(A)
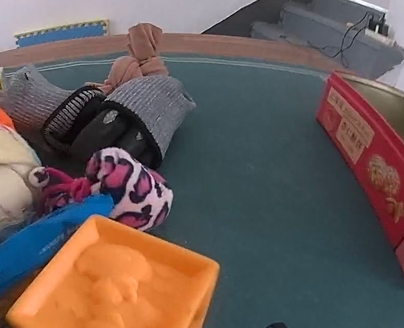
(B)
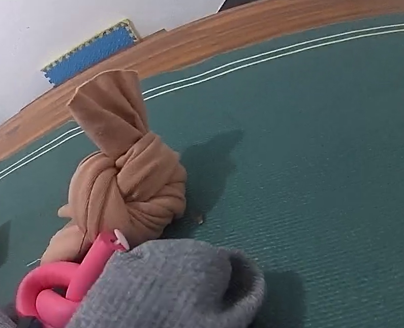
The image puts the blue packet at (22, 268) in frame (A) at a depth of 4.0 inches.
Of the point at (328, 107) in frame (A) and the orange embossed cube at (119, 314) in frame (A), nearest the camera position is the orange embossed cube at (119, 314) in frame (A).
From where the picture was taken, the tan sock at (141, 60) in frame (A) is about 12.1 inches away.
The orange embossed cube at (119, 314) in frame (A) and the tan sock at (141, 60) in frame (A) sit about 10.8 inches from each other.
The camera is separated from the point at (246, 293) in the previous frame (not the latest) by 6.0 inches.
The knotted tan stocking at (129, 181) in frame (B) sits 5.8 inches from the camera.
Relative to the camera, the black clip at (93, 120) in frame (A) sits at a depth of 7.4 inches.
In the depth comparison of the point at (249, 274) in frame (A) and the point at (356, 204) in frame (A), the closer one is the point at (249, 274) in frame (A).
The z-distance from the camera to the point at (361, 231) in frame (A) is 8.0 inches.
